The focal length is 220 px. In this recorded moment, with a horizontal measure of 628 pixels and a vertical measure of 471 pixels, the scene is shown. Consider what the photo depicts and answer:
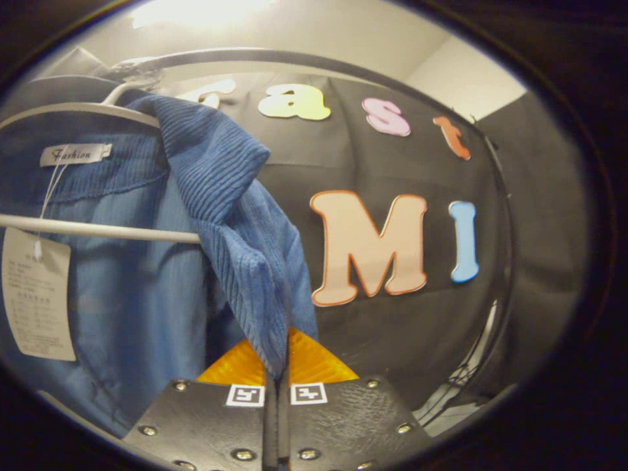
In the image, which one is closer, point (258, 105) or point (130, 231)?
point (130, 231)

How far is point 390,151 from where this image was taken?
23.34 inches

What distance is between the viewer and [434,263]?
21.01 inches

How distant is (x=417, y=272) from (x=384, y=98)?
816 mm

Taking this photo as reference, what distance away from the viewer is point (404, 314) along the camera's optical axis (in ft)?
1.614

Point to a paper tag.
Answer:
(37, 302)

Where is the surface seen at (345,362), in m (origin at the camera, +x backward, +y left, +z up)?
(-0.438, -0.096, -0.362)

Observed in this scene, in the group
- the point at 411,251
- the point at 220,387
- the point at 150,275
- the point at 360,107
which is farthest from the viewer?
the point at 360,107

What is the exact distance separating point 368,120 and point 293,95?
0.286m

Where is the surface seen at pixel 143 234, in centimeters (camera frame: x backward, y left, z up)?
(-9.1, 9.7, 0.1)

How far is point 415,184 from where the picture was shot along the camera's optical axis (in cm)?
57.1

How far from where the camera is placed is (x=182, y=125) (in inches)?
3.75

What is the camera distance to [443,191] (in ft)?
1.954

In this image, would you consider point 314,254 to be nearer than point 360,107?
Yes

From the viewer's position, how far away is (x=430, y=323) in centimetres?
50.4

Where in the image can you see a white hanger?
(78, 227)

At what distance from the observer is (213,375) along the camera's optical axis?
0.221 feet

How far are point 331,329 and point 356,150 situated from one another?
544 millimetres

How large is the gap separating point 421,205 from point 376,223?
0.598 feet
